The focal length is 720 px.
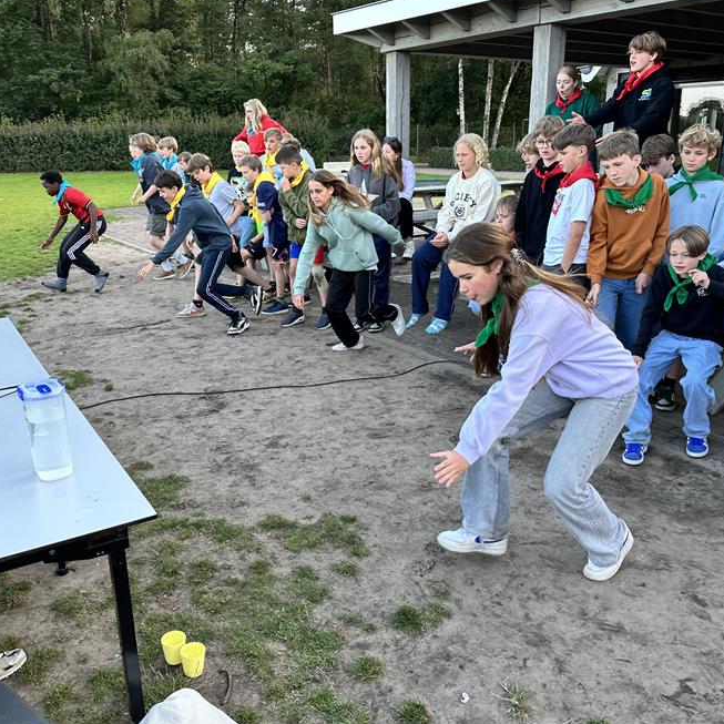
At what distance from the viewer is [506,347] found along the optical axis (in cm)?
290

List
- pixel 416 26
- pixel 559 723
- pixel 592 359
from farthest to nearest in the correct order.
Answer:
pixel 416 26
pixel 592 359
pixel 559 723

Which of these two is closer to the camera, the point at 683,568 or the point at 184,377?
the point at 683,568

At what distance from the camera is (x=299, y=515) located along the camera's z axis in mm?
3767

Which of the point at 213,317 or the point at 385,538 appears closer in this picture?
the point at 385,538

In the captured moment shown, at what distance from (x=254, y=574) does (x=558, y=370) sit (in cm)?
160

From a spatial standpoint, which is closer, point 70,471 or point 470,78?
point 70,471

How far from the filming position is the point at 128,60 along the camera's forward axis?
40240 millimetres

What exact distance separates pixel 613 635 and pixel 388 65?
9737 mm

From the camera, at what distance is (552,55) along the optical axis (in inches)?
320

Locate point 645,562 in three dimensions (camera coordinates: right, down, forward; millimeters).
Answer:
(1281, 906, 3264)

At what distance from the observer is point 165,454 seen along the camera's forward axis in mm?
4530

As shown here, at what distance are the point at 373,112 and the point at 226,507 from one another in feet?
145

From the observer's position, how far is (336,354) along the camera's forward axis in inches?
254

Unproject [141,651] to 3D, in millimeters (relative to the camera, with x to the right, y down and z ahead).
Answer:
(-834, 1093, 2742)

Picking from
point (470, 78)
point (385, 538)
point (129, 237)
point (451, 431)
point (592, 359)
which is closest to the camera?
point (592, 359)

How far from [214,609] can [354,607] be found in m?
0.58

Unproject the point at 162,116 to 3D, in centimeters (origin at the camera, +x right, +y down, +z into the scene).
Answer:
(-1085, -1332, 3948)

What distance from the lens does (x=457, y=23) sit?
9153mm

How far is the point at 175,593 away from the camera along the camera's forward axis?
3.12 metres

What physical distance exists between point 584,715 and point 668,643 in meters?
0.55

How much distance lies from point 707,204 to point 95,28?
46.6 m

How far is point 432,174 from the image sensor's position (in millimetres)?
31647
